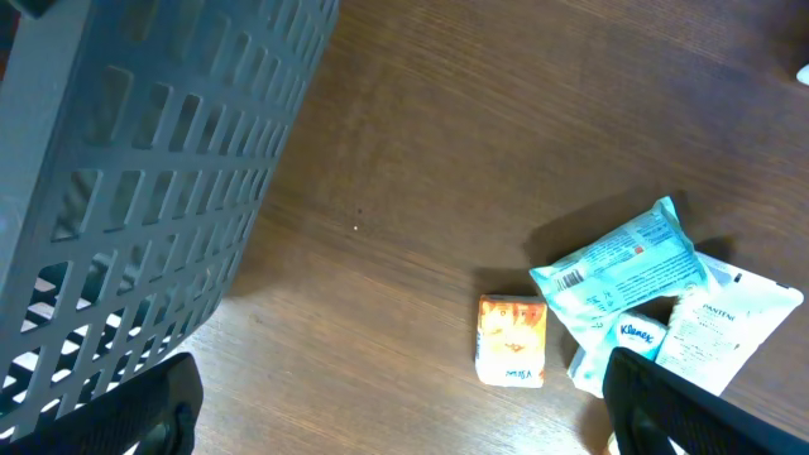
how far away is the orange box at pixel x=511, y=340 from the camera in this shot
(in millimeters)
Roughly 345 mm from the viewpoint.
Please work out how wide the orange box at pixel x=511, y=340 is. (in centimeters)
About 5.8 cm.
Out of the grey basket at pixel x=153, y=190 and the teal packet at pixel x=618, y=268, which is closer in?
The grey basket is closest.
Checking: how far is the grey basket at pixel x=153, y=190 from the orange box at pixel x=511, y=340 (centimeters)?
It's about 28.1 cm.
